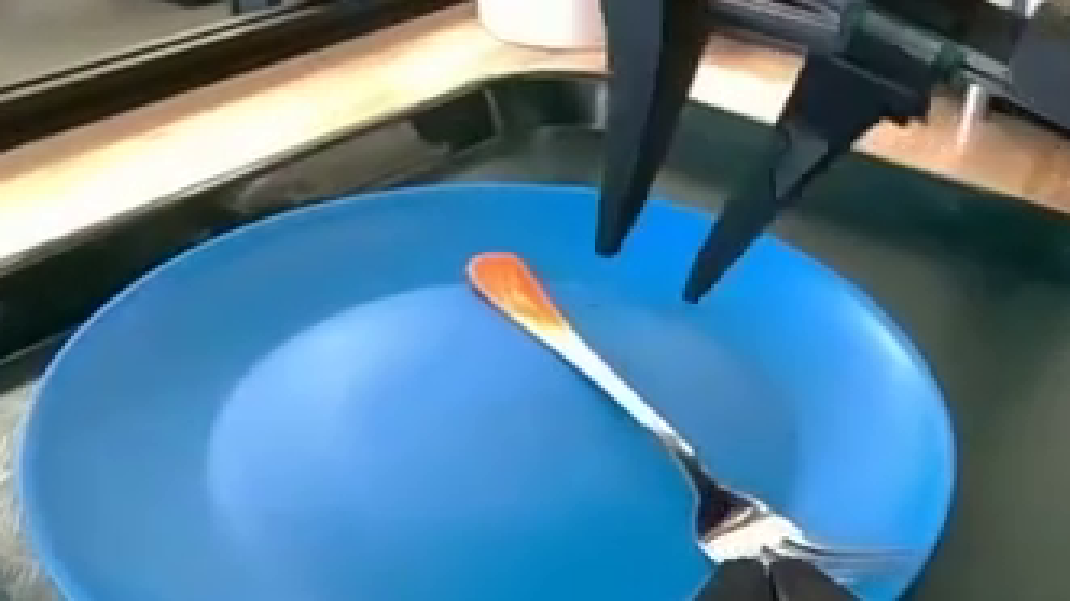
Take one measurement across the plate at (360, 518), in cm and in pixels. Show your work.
True span ≈ 23.7 cm
Opposite edges: (21, 466), (952, 466)
Span in pixels = 952 - 21 = 931 px
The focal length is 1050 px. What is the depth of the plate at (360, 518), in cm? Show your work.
Depth = focal length · true span / span in pixels = 1050 · 23.7 / 931 = 26.7 cm
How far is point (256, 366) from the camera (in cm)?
32.3
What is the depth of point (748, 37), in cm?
64.5
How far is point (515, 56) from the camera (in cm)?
59.1
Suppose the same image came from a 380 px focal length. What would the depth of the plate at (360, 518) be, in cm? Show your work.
Depth = focal length · true span / span in pixels = 380 · 23.7 / 931 = 9.7 cm
